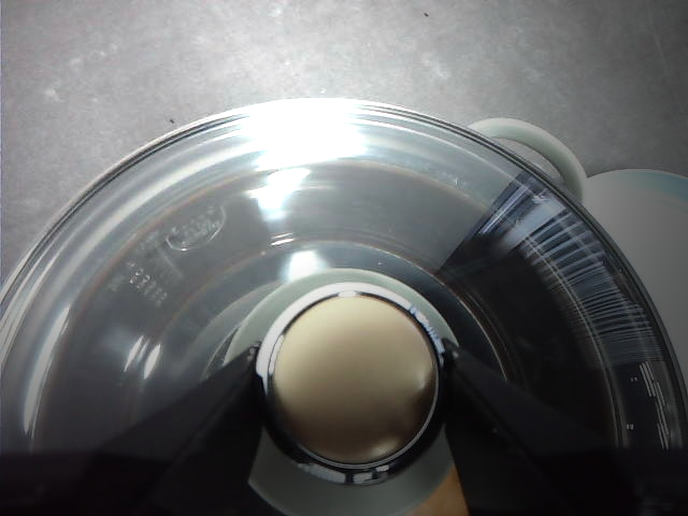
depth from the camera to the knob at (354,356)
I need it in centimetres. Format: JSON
{"value_cm": 10.2}

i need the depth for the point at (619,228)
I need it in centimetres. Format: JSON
{"value_cm": 35.1}

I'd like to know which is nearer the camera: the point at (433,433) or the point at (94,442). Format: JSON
{"value": "point at (433,433)"}

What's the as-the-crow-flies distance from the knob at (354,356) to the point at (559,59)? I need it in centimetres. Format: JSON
{"value_cm": 40.1}

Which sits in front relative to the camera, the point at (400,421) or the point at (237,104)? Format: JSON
{"value": "point at (400,421)"}

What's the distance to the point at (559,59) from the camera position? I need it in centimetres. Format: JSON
{"value_cm": 41.1}

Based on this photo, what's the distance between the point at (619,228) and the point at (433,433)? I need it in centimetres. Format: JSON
{"value_cm": 30.9}

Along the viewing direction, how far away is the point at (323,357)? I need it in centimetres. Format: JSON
{"value_cm": 10.2}

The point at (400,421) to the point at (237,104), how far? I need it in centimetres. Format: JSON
{"value_cm": 32.3}

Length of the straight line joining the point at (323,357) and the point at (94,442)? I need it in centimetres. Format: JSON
{"value_cm": 13.2}

